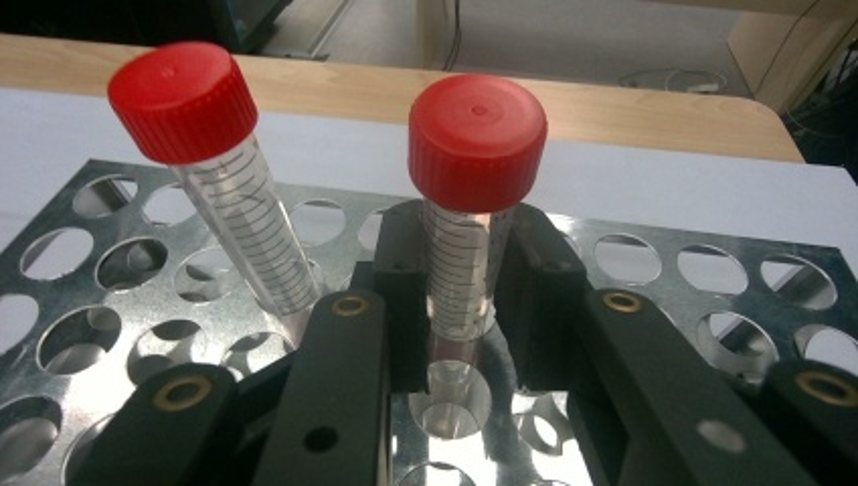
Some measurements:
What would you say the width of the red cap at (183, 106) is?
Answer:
2.0 cm
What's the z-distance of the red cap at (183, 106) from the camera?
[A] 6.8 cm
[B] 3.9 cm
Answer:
A
